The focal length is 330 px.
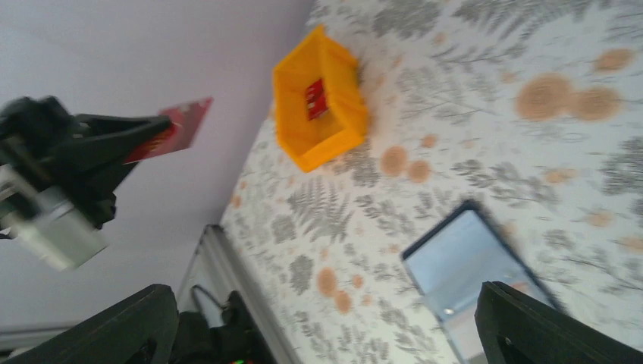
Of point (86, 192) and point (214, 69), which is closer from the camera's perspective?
point (86, 192)

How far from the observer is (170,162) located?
0.66 meters

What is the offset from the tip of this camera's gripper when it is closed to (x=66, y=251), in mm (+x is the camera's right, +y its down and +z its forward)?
(-158, 6, 100)

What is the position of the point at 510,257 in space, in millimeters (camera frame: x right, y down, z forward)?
(176, 68, 302)

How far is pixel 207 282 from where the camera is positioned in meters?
0.72

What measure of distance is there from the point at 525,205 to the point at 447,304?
0.12m

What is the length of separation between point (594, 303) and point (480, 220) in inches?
4.30

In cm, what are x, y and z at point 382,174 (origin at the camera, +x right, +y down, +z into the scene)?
(7.9, -1.4, 43.0)

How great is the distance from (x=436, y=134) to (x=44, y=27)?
1.867ft

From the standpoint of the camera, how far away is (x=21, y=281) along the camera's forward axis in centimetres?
61.1

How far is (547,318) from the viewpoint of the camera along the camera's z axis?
0.223 feet

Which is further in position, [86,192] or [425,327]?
[425,327]

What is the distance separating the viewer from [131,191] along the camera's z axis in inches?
25.36

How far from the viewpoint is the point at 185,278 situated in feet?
2.66

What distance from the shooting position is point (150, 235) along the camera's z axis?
711 millimetres

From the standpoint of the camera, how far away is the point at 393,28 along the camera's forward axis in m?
0.47

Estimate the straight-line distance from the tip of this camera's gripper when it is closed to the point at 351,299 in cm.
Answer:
35.5

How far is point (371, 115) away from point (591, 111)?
0.25 meters

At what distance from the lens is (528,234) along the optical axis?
0.970ft

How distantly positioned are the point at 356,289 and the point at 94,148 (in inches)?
12.89

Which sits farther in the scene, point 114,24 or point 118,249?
point 118,249

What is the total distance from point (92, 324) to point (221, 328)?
519mm

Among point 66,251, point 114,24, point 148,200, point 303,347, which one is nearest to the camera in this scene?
point 66,251

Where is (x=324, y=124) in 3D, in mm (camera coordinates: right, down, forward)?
(2, -98, 530)

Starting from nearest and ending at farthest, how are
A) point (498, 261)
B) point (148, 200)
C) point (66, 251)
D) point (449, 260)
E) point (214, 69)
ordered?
point (66, 251), point (498, 261), point (449, 260), point (214, 69), point (148, 200)

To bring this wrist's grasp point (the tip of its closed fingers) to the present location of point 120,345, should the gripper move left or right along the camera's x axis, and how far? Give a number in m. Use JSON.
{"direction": "left", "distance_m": 0.047}

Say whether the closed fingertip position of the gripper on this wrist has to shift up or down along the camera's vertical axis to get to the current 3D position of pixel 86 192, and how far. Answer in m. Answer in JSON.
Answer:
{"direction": "up", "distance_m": 0.028}
